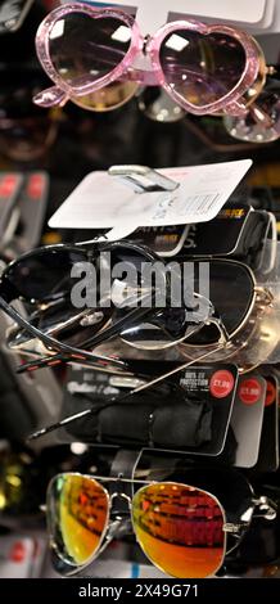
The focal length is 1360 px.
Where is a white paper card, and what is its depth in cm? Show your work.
Location: (149, 206)
Endpoints: (52, 216), (242, 177)
Apparent span = sqrt((242 - 52)^2 + (216 - 177)^2) = 194 px
Actual span: about 11.4 cm
Distance = focal length * actual span / apparent span = 1360 * 11.4 / 194 = 79.9 cm
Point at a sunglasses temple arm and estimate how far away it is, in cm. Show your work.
Location: (120, 399)
Endpoints: (27, 440), (222, 347)
Apparent span = sqrt((222 - 27)^2 + (440 - 347)^2) = 216 px
Actual span: about 13.0 cm
Distance = focal length * actual span / apparent span = 1360 * 13.0 / 216 = 81.9 cm
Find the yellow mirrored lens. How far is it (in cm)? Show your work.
Location: (180, 528)
Endpoints: (144, 487), (216, 569)
Apparent span = sqrt((216 - 144)^2 + (569 - 487)^2) = 109 px
Actual span: about 6.3 cm
Distance = focal length * actual span / apparent span = 1360 * 6.3 / 109 = 78.6 cm
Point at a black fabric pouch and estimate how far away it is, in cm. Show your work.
Location: (158, 423)
Endpoints: (99, 424), (211, 423)
Apparent span = sqrt((211 - 99)^2 + (424 - 423)^2) = 112 px
Actual span: about 6.5 cm
Distance = focal length * actual span / apparent span = 1360 * 6.5 / 112 = 78.9 cm
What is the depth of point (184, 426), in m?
0.78
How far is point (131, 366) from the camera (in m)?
0.80
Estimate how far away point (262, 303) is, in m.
0.78
